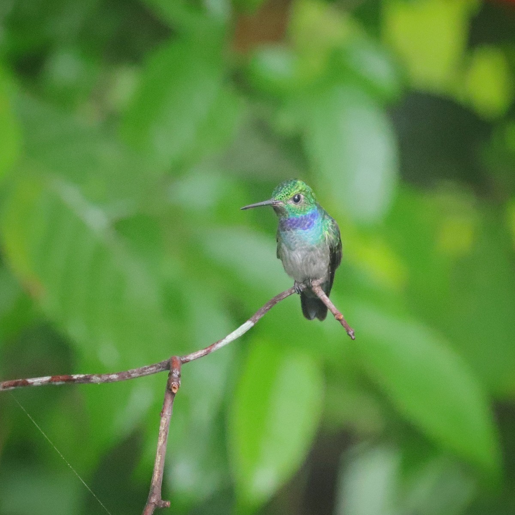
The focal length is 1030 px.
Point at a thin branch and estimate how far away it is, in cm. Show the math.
Position in the image: (239, 329)
Opposite edges: (183, 363), (302, 286)
Span in the image = √((302 − 183)² + (363 − 286)²) = 142 px
Actual span ≈ 5.9 cm
Depth = focal length × actual span / span in the image = 1030 × 5.9 / 142 = 42.8 cm
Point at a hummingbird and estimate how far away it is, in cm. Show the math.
Position in the image: (304, 242)
Opposite edges: (289, 180), (324, 317)
Span in the image = √((324 − 289)² + (317 − 180)²) = 141 px
Actual span ≈ 7.2 cm
Depth = focal length × actual span / span in the image = 1030 × 7.2 / 141 = 52.6 cm
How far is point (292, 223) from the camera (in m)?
0.500
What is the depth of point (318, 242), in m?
0.536
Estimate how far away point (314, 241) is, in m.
0.533
